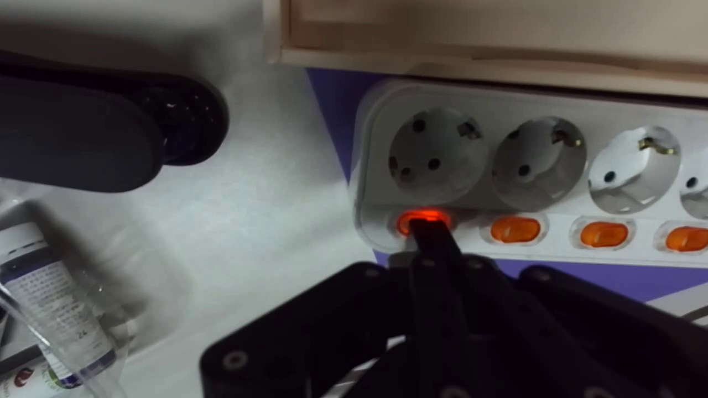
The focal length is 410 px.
> Say how far point column 579, row 229 is from point column 689, row 71. Measure in inches. Tell me briefly.
Somewhere around 3.6 inches.
> Locate a switch with one point. It may not be in the frame, in which case answer 'None'.
column 423, row 213
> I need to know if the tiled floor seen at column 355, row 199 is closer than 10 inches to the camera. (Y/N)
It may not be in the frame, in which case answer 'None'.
None
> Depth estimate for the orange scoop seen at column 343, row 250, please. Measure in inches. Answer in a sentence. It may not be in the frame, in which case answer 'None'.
None
